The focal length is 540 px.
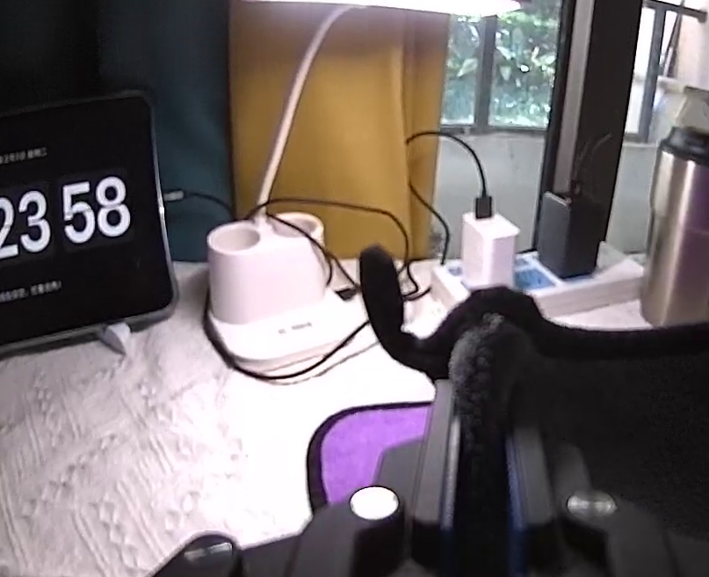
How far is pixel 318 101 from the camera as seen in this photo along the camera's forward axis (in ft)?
1.24

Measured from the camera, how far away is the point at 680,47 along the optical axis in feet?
6.38

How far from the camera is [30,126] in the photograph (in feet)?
1.20

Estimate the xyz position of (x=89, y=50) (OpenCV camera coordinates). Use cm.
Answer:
(-23.1, -18.7, 37.8)

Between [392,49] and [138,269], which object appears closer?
[392,49]

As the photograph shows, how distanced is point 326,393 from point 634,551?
0.30 metres

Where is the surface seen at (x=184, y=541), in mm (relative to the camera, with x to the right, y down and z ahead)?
(-93, 127, 246)

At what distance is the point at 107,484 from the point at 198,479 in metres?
0.06

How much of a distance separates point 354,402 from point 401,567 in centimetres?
27.1

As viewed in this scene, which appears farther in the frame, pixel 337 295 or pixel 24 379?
pixel 337 295

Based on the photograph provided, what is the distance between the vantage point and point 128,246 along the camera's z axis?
15.69 inches

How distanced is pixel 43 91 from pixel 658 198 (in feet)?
1.71

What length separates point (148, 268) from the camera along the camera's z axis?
1.327ft

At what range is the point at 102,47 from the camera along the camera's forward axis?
1.242 feet

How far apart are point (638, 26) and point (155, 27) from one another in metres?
0.48

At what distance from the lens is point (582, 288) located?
0.42 metres

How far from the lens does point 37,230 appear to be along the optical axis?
370 millimetres

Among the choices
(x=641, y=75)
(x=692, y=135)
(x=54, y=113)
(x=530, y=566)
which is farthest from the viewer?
(x=641, y=75)

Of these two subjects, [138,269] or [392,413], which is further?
[138,269]

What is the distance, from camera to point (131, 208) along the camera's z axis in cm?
40.0

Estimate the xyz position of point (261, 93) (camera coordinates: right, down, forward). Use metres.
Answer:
(-0.075, -0.145, 0.388)

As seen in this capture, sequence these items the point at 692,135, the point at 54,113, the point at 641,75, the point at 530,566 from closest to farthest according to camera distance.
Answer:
the point at 530,566, the point at 692,135, the point at 54,113, the point at 641,75

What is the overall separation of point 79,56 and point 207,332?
253mm
